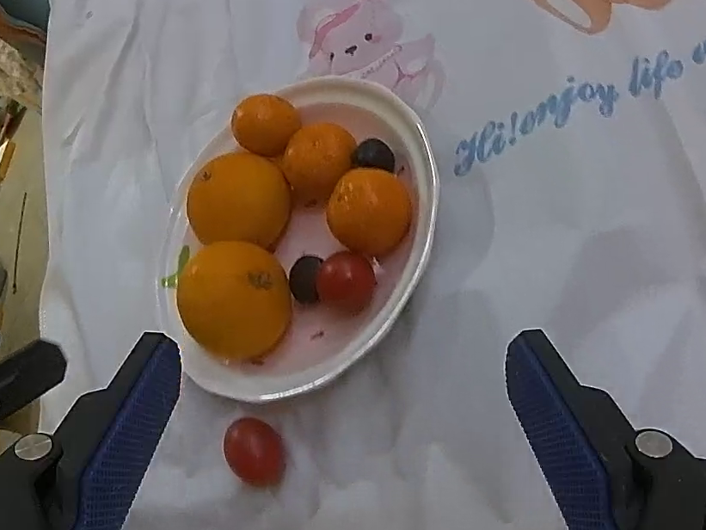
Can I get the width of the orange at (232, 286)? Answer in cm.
Roughly 6.1 centimeters.
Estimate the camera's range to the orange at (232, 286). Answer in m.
I'd say 0.259 meters.
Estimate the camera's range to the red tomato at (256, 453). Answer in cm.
I'd estimate 24.0 centimeters.
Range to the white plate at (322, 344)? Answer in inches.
Roughly 10.5 inches from the viewpoint.
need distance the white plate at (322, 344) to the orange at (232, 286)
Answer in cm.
Approximately 5.5 centimeters.
